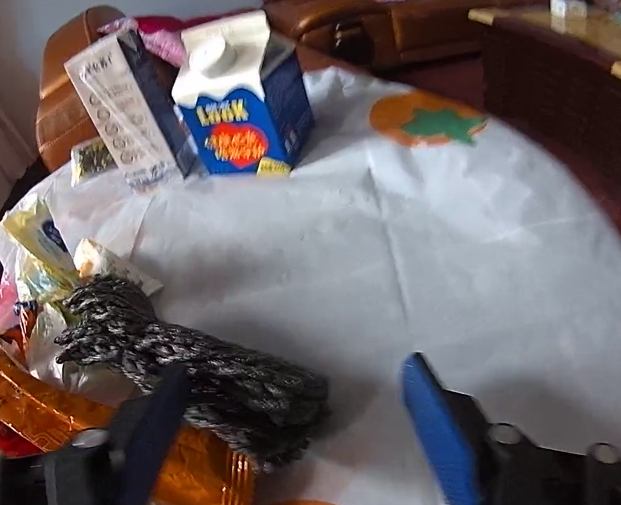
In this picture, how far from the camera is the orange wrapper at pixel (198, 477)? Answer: 11.5 cm.
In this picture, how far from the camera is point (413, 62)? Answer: 177.4 cm.
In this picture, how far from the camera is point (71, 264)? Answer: 19.3 cm.
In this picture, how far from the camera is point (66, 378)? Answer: 13.9 cm.
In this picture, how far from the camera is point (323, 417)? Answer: 13.7 cm.
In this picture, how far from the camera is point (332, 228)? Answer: 21.1 cm.
